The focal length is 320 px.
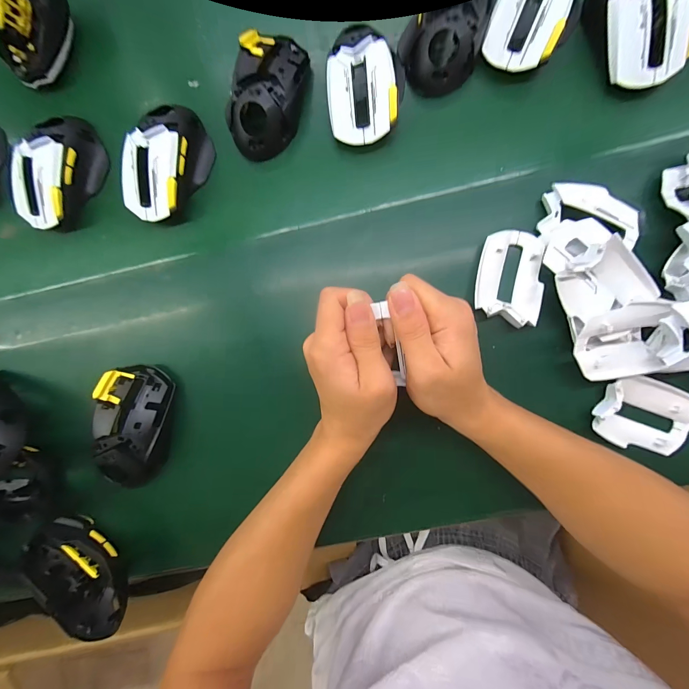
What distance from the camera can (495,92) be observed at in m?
0.32

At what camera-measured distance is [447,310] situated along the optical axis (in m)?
0.21

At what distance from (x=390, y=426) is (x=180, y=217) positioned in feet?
0.96

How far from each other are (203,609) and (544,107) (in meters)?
0.54

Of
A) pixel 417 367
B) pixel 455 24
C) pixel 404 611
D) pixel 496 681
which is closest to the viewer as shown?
pixel 417 367

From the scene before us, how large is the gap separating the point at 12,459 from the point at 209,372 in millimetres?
171

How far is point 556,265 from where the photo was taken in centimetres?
27.0

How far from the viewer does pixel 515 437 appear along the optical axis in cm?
23.5

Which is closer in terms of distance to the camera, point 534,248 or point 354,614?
point 534,248

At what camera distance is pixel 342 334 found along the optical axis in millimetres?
215

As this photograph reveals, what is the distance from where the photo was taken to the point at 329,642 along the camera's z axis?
35.2 cm

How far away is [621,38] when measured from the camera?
0.894ft

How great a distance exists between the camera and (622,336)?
0.27m

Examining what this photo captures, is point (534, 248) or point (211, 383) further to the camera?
point (211, 383)

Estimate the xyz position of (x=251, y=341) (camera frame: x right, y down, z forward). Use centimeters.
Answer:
(-10.7, -0.3, 36.7)

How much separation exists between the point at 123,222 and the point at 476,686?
0.52m

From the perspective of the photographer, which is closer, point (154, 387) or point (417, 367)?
point (417, 367)

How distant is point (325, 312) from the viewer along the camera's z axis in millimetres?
215

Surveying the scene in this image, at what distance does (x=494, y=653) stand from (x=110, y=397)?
400 mm

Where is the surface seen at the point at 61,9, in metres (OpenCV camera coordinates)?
(-0.280, -0.331, 0.317)

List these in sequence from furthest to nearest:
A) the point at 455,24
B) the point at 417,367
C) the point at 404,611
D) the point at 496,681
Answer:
the point at 404,611 → the point at 455,24 → the point at 496,681 → the point at 417,367

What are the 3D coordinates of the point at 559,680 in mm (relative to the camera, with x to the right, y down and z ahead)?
(171, 267, 254)

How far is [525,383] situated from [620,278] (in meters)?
0.11
